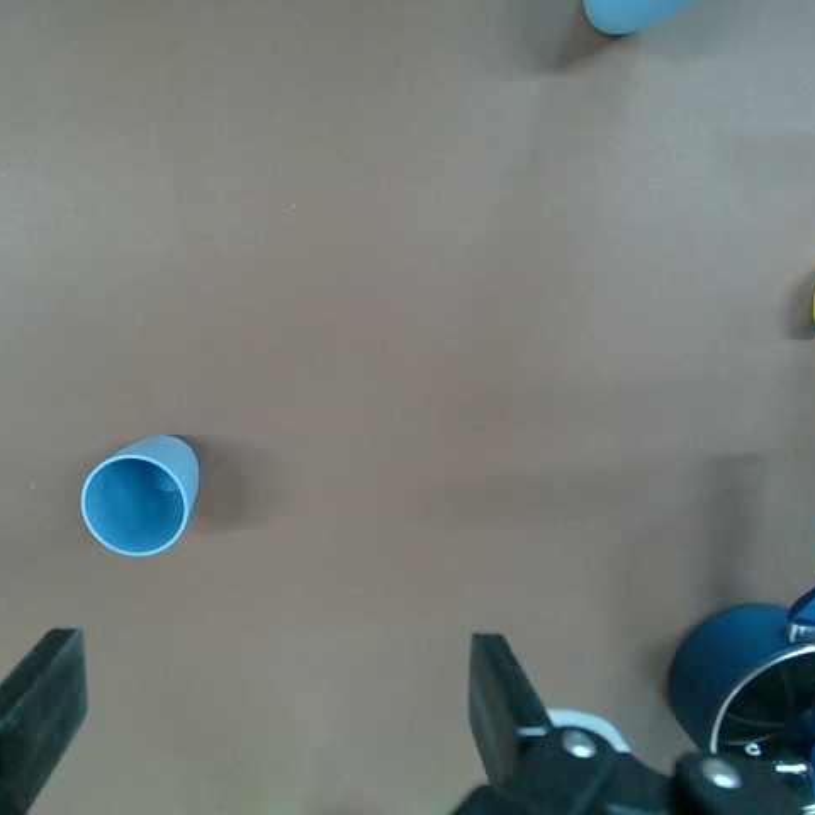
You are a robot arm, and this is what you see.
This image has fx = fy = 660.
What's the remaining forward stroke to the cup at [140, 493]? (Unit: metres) Approximately 0.386 metres.
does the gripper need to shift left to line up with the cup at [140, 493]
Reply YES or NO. YES.
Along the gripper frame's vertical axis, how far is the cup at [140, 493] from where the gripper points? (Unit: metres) Down by 0.055 metres.
